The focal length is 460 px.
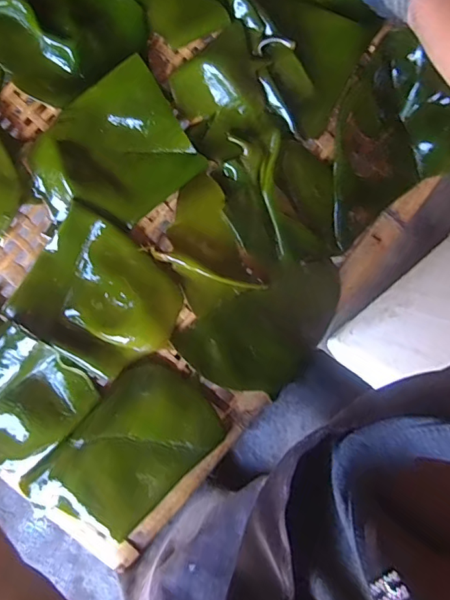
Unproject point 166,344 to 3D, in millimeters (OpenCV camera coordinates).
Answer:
(-81, 46, 595)

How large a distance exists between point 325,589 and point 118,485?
16.79 inches

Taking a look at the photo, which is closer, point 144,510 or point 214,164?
point 214,164

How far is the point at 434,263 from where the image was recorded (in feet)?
4.618

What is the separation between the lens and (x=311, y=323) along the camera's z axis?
0.675 m

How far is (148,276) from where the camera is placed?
1.792ft

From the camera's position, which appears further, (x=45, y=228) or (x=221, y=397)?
(x=221, y=397)

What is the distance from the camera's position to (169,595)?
518 millimetres

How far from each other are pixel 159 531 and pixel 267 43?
25.15 inches

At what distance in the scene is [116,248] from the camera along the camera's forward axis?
0.516m

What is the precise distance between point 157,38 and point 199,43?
2.25 inches

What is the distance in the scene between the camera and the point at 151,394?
61.0 cm

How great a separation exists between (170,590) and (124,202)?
392 millimetres

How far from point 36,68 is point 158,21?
17.2cm

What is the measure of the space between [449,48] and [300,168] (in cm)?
21.3

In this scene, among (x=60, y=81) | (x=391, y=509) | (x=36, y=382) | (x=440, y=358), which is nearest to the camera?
(x=391, y=509)

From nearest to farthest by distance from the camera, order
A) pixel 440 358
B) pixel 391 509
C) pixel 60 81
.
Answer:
pixel 391 509 → pixel 60 81 → pixel 440 358

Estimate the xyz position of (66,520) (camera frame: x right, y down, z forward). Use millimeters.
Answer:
(-203, 254, 608)

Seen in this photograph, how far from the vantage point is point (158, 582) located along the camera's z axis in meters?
0.525

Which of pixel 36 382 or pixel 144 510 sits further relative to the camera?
pixel 144 510

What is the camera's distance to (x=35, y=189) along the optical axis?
0.498 metres

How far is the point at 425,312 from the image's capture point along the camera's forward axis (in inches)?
48.64

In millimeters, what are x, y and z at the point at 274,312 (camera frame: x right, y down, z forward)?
(55, 4, 645)
